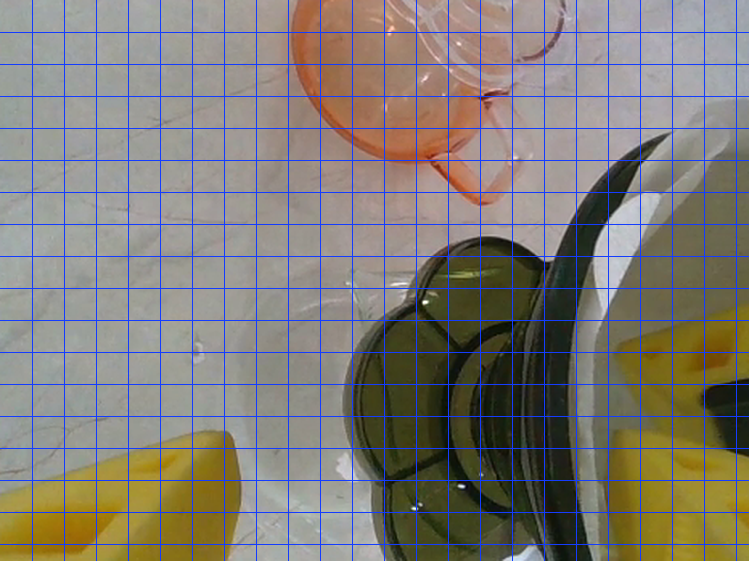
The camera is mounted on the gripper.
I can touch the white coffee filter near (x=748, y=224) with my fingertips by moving 2.5 inches to the right, 0.8 inches up and 1.6 inches forward.
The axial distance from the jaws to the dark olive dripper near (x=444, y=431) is 1.9 inches.
